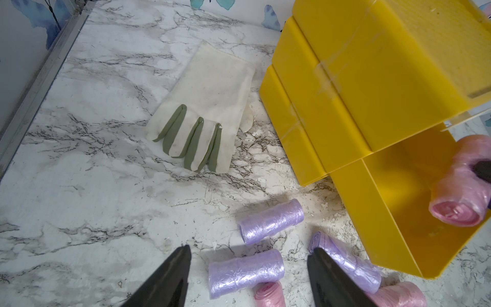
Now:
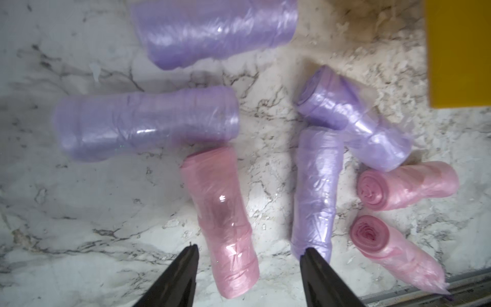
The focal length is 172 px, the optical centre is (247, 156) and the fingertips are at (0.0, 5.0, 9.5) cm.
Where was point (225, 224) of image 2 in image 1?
out of view
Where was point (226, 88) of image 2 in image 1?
[276, 252]
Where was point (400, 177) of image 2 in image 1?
[382, 297]
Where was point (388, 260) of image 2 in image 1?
out of view
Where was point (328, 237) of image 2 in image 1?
out of view
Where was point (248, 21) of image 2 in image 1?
[284, 220]
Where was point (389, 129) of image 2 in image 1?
[363, 266]
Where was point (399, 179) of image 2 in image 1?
[382, 299]
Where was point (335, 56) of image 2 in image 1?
[324, 220]
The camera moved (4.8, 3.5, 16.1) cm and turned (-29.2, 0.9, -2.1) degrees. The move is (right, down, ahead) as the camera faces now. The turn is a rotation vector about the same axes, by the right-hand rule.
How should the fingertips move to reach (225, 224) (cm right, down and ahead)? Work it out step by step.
In image 1: out of view, so can't triangulate
Depth by eye ≈ 12.4 cm
Right of the camera ≈ -1.6 cm
Down from the camera ≈ 4.6 cm
Offset = (right, down, depth) − fingertips = (-1.6, 4.6, 12.4) − (0.0, 5.0, 9.5) = (-1.6, -0.4, 2.9) cm
Between the fingers? no
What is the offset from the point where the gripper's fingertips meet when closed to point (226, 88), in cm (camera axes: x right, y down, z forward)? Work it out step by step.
In image 1: (276, 252)
Lens distortion: small, but non-square pixels can throw off triangulation
Depth by eye ≈ 11.5 cm
Right of the camera ≈ -1.4 cm
Down from the camera ≈ -4.2 cm
Offset = (right, down, depth) − fingertips = (-1.4, -4.2, 11.5) − (0.0, 5.0, 9.5) = (-1.4, -9.2, 2.0) cm
Between the fingers? no
